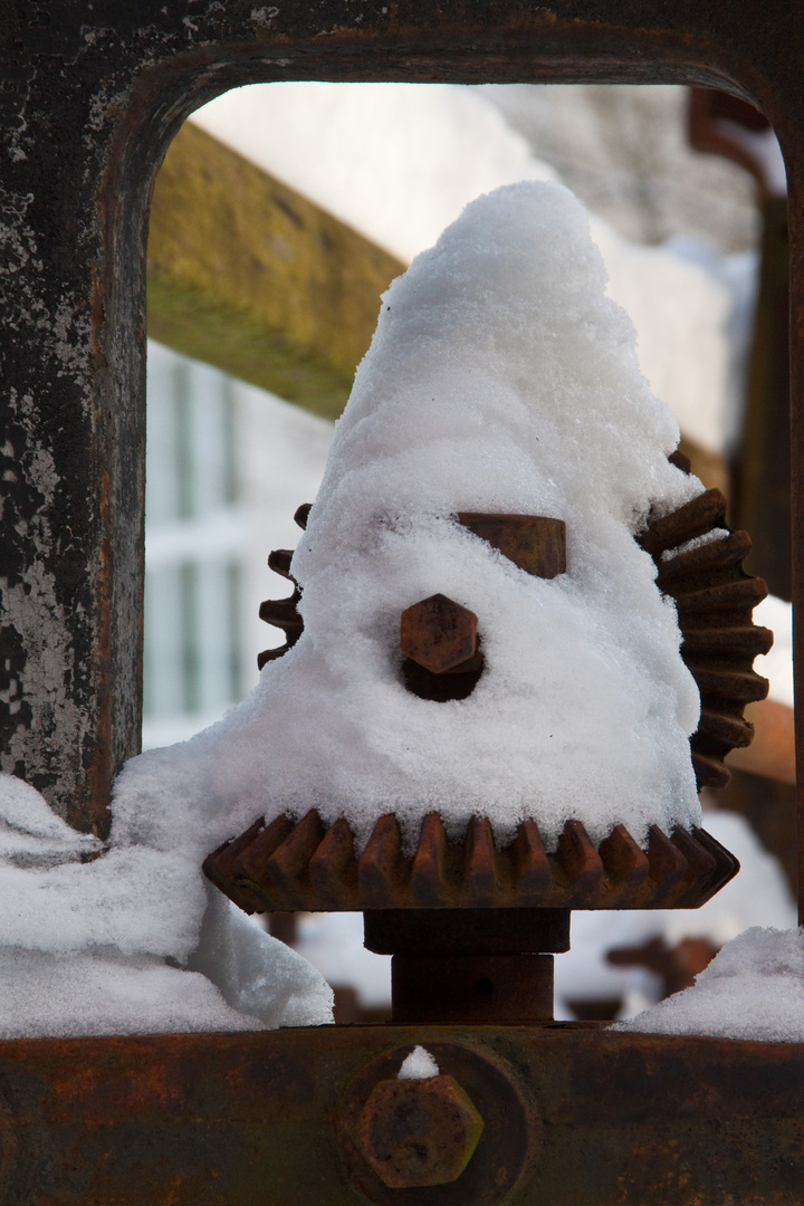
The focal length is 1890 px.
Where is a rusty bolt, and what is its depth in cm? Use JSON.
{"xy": [419, 1131], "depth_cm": 72.5}
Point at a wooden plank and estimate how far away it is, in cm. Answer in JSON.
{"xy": [259, 275], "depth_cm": 143.3}
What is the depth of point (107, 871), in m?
0.784
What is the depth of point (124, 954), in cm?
78.0
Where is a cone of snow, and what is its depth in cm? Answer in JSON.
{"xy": [392, 539], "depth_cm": 79.0}
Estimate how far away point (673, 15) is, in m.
0.787
